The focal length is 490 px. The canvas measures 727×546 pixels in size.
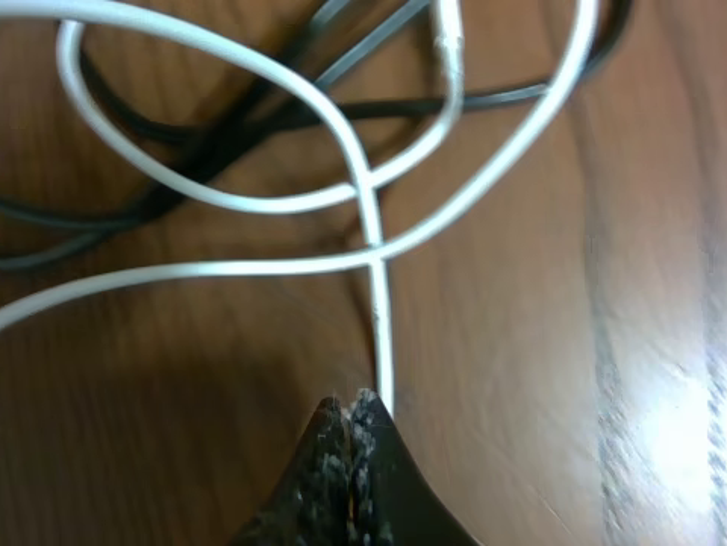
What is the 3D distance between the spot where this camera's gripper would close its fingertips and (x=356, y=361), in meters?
0.037

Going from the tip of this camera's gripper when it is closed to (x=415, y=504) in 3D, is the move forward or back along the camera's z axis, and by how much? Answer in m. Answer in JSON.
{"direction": "back", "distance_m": 0.033}

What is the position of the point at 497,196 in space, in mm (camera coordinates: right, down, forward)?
(35, -20, 132)

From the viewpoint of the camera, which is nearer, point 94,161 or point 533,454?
point 533,454

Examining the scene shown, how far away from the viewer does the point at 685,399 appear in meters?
0.122

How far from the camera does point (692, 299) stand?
0.125 meters

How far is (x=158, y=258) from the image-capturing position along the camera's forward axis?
139 millimetres

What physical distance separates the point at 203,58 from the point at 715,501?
0.178 m

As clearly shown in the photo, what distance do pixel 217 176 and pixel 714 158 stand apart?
0.132m

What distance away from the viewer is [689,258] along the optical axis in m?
0.126

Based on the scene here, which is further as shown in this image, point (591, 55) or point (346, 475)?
point (591, 55)

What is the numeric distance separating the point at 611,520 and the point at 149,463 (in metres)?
0.119

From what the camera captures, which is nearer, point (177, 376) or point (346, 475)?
point (346, 475)

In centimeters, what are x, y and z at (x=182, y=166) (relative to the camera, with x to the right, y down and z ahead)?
(-5.2, -3.1, 13.8)

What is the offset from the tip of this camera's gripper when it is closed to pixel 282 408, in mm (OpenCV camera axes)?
(-17, 2, 36)

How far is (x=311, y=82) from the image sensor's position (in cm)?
13.9

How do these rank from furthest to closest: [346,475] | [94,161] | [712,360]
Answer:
1. [94,161]
2. [712,360]
3. [346,475]

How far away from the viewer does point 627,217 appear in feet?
0.422

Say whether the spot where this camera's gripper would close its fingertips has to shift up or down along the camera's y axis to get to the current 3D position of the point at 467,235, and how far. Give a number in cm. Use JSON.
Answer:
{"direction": "up", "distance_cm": 4.4}

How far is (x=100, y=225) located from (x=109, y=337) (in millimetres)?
33

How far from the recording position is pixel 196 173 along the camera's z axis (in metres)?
0.138

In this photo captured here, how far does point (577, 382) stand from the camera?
0.125 metres

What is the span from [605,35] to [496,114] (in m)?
0.035

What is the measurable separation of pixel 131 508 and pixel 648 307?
146 millimetres

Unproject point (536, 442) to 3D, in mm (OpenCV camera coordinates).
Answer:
(43, 42, 124)

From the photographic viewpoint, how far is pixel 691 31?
0.436 ft

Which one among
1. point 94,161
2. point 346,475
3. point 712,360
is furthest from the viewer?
point 94,161
